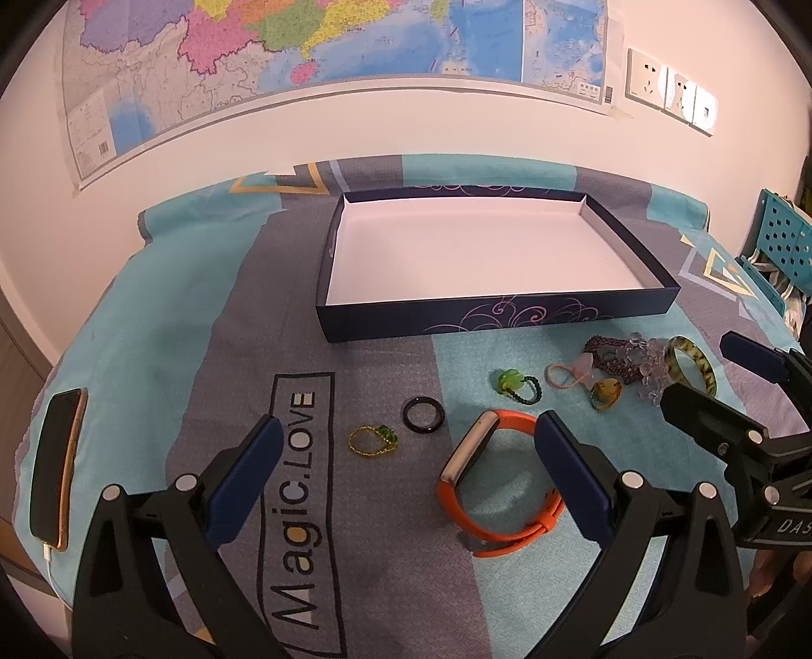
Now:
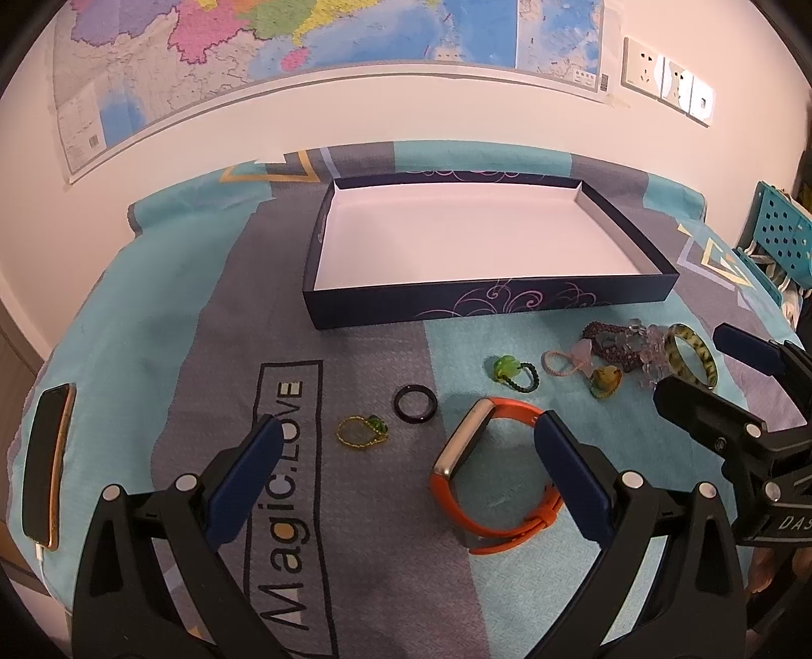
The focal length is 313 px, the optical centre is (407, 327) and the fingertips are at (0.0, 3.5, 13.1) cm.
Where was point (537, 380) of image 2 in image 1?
[539, 393]
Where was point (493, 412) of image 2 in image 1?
[497, 424]
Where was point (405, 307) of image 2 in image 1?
[414, 322]
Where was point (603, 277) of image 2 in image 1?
[605, 291]
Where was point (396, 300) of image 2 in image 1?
[404, 315]
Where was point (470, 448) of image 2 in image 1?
[475, 457]
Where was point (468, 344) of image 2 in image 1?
[474, 358]
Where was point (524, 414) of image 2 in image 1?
[527, 425]
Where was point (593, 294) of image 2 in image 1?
[595, 308]
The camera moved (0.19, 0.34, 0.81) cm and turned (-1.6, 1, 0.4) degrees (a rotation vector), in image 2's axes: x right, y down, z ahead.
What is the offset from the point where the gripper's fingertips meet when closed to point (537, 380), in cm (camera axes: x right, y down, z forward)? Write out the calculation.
Match in image 1: (539, 393)
Lens distortion: small
Without the rotation = (539, 393) rotated by (1.6, -1, -0.4) degrees = (532, 383)
Shift in x = 532 - 537 = -5 px, too small to triangulate
Estimated depth ≈ 16.4 cm
Right of the camera ≈ 7.3 cm
Down from the camera ≈ 3.0 cm
From the fingertips = (right, down, depth) - fingertips = (7.3, 3.0, 16.4) - (0.0, 3.5, 13.1) = (7.3, -0.5, 3.3) cm
If I closed now, would that point be between the fingertips? no
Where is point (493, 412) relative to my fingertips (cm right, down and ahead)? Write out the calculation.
Match in image 1: (497, 424)
Lens distortion: small
Without the rotation = (497, 424) rotated by (1.6, -1, -0.4) degrees = (491, 413)
Shift in x = 491 - 493 = -2 px, too small to triangulate
Estimated depth ≈ 13.3 cm
Right of the camera ≈ 3.8 cm
Down from the camera ≈ 3.8 cm
From the fingertips = (right, down, depth) - fingertips = (3.8, 3.8, 13.3) - (0.0, 3.5, 13.1) = (3.8, 0.3, 0.2) cm
If I closed now, would that point be between the fingertips? maybe
